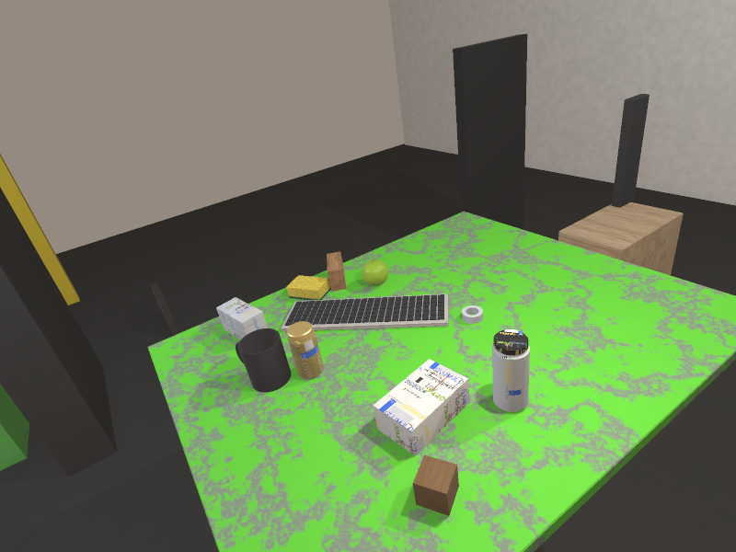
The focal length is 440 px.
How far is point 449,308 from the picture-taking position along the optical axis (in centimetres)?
114.6

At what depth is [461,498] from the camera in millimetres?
693

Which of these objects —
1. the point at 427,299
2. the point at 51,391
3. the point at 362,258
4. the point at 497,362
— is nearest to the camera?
the point at 497,362

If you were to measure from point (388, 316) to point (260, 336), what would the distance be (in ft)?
1.06

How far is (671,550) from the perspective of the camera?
132.6 cm

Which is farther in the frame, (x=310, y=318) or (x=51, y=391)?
(x=51, y=391)

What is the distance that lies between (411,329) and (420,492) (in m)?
0.46

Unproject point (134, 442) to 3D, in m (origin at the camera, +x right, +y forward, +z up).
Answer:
(-1.079, 2.046, -0.768)

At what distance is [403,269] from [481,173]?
162.0cm

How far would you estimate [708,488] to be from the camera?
57.85 inches

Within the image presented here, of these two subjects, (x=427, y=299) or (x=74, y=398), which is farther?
(x=74, y=398)

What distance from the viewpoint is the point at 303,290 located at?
1278mm

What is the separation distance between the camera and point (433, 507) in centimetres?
67.6

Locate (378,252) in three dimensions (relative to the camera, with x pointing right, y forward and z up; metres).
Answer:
(0.036, 1.496, 0.079)

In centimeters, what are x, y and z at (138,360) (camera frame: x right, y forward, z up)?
(-135.9, 261.9, -49.9)

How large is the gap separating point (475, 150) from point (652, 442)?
174.9 centimetres

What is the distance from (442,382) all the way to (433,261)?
0.60 m

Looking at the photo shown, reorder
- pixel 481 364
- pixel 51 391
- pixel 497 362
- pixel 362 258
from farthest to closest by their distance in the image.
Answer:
pixel 51 391 → pixel 362 258 → pixel 481 364 → pixel 497 362

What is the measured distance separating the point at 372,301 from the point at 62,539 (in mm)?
1556

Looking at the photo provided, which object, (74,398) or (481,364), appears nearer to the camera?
(481,364)

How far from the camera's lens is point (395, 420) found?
0.77m

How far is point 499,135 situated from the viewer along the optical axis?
271.7cm

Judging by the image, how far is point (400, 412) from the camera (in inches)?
30.76
